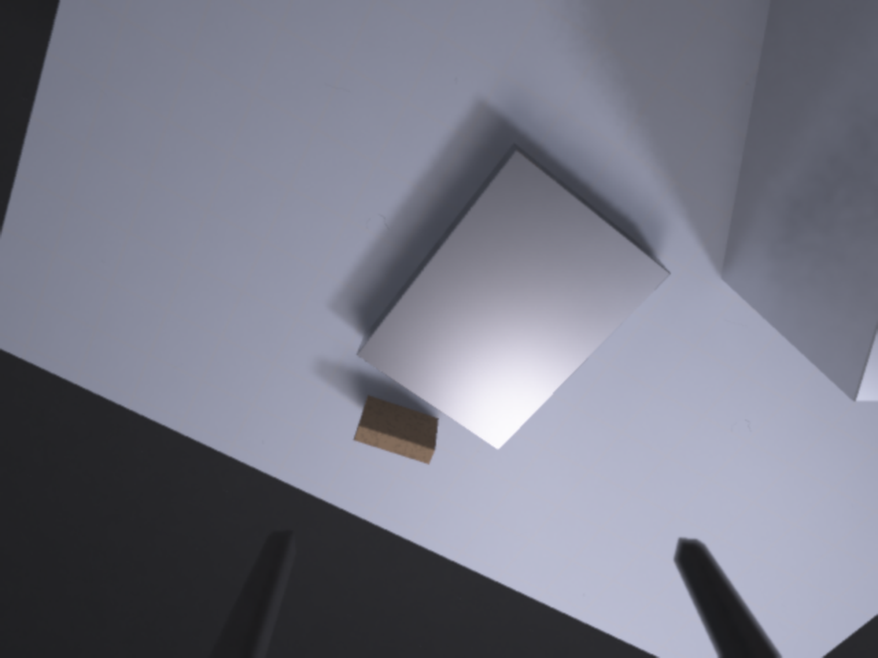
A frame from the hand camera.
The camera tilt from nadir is 25°.
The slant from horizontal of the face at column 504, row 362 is 0°.
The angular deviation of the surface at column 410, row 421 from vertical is 0°.
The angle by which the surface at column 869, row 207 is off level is 90°.
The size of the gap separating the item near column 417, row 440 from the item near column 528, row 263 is 24 mm.
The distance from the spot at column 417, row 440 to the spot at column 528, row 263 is 172 mm.
